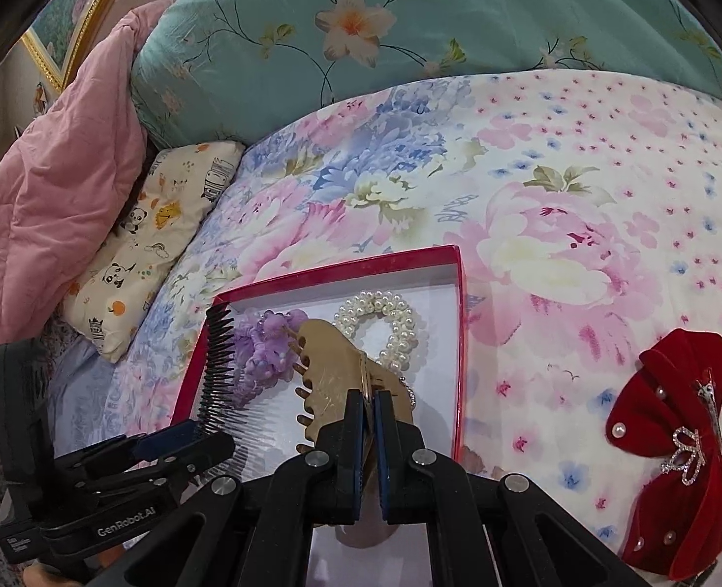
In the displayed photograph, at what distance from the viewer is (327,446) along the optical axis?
8.6cm

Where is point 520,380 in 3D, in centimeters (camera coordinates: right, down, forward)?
(8.1, 4.3, 13.2)

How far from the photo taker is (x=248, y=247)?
332mm

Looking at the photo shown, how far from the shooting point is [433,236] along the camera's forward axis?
0.699 feet

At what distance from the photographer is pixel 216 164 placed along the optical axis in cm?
46.3

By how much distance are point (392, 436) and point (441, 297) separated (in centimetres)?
11.1

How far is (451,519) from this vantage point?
51mm

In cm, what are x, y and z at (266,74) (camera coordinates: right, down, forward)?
(-14.0, -33.0, 34.7)

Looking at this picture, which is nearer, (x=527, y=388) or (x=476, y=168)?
(x=527, y=388)

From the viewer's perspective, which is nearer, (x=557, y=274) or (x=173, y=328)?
(x=557, y=274)

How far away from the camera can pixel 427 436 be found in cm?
13.8

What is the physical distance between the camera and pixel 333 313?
210 mm

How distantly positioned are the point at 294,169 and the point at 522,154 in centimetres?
29.0

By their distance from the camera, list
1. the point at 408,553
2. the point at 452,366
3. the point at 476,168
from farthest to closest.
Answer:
1. the point at 476,168
2. the point at 452,366
3. the point at 408,553

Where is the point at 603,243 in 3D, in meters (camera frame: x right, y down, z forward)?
(0.163, -0.038, 0.154)

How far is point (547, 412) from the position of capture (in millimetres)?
118

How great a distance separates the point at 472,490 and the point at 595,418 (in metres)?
0.093

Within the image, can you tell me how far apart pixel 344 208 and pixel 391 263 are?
0.114m

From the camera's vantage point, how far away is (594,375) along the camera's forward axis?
0.376ft

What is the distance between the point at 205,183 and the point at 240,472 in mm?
471

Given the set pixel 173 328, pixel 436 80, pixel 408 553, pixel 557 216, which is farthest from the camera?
pixel 173 328

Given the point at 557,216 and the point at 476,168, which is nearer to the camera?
the point at 557,216

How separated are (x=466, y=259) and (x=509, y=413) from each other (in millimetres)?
102
